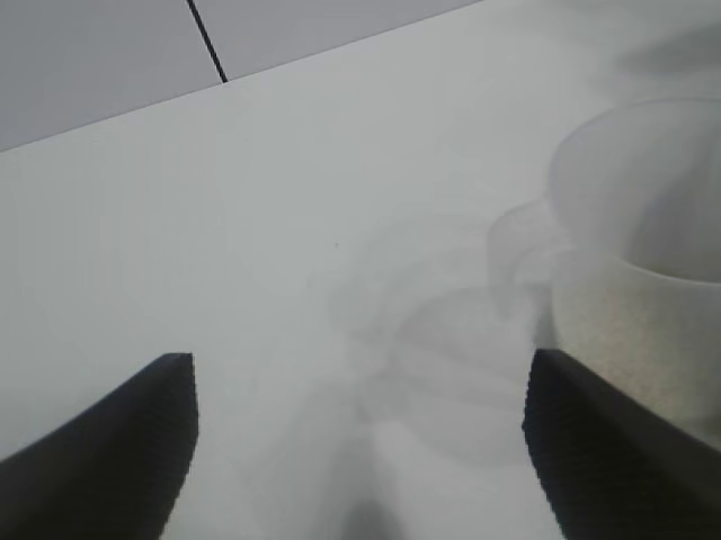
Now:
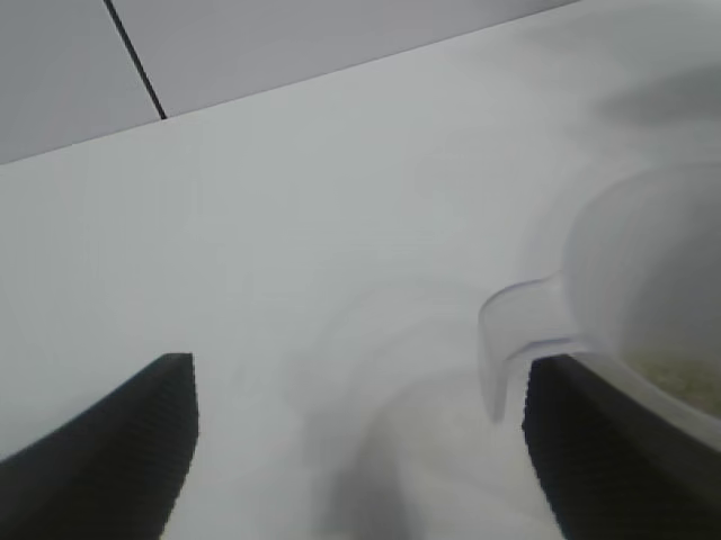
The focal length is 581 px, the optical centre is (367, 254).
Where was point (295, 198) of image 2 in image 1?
[347, 145]
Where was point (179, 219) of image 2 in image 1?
[248, 166]
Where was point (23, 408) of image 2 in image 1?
[136, 313]
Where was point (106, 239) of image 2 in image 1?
[186, 183]
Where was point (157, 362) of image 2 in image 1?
on the gripper
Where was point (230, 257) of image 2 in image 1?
[294, 194]
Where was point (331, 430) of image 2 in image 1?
[388, 323]
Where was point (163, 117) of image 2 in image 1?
[224, 80]
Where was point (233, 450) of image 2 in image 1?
[310, 339]
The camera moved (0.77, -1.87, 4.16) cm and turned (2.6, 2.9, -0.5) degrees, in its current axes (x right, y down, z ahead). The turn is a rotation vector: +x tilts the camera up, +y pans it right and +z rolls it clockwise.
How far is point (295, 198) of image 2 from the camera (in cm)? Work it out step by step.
Match in image 1: (347, 145)
Lens distortion: small
Corrected for the turn = (347, 145) rotated by (-2.6, -2.9, 0.5) degrees = (319, 172)
Disparity in y = 172 - 198 = -26 px
Pixels from centre = 172 - 254 = -82 px
Depth = (focal length * move down - pixels from centre * move ahead) / disparity = (581 * (-1.87) - (-82) * 4.16) / (-26) = (-1086.47 - (-341.12)) / (-26) = -745.35 / (-26) = 28.7 cm
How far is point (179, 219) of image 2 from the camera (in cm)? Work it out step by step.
Match in image 1: (248, 166)
Lens distortion: small
Corrected for the turn = (248, 166) rotated by (-2.6, -2.9, 0.5) degrees = (218, 191)
Disparity in x = 218 - 179 = 39 px
Pixels from centre = 218 - 367 = -149 px
Depth = (focal length * move right - pixels from centre * move ahead) / disparity = (581 * 0.77 - (-149) * 4.16) / 39 = (447.37 - (-619.84)) / 39 = 1067.21 / 39 = 27.4 cm
